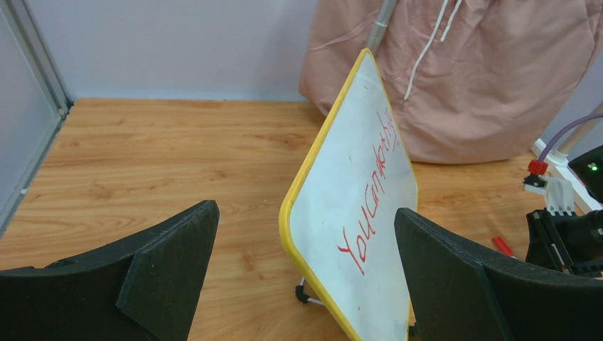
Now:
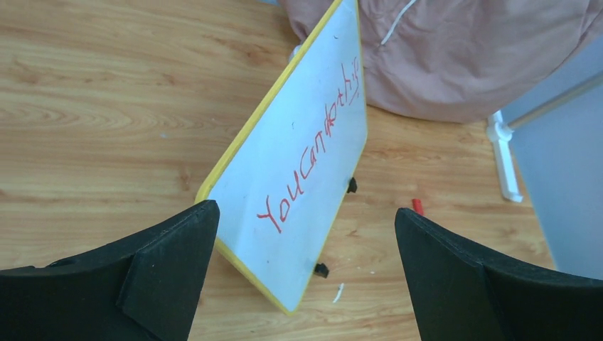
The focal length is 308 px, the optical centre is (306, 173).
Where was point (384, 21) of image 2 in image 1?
[401, 79]
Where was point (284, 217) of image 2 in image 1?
[363, 256]
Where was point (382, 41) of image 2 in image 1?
[405, 96]
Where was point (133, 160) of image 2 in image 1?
hidden
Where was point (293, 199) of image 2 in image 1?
[367, 237]
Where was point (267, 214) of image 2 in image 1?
[347, 248]
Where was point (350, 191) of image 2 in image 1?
hidden
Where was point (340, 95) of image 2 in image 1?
[383, 140]
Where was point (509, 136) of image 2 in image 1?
[565, 161]
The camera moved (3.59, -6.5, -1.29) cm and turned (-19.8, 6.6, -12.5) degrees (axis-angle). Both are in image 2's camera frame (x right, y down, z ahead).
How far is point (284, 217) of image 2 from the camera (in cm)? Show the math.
In image 1: (363, 256)
Lens distortion: small
Corrected for the turn = (363, 256) rotated by (19.8, -6.6, 12.5) degrees = (318, 154)
Shift in y = 154 - 217 = -63 px
Pixels from centre = 154 - 173 = -19 px
Depth = (focal length * move down - pixels from centre * move ahead) / shift = (308 * (-6.5) - (-19) * (-1.29)) / (-63) = (-2002 - 24.51) / (-63) = -2026.51 / (-63) = 32.2 cm
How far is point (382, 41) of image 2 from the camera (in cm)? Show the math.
In image 1: (405, 96)
Lens distortion: small
Corrected for the turn = (405, 96) rotated by (19.8, -6.6, 12.5) degrees = (407, -3)
Shift in y = -3 - 41 = -44 px
Pixels from centre = -3 - 173 = -176 px
Depth = (focal length * move down - pixels from centre * move ahead) / shift = (308 * (-6.5) - (-176) * (-1.29)) / (-44) = (-2002 - 227.04) / (-44) = -2229.04 / (-44) = 50.7 cm
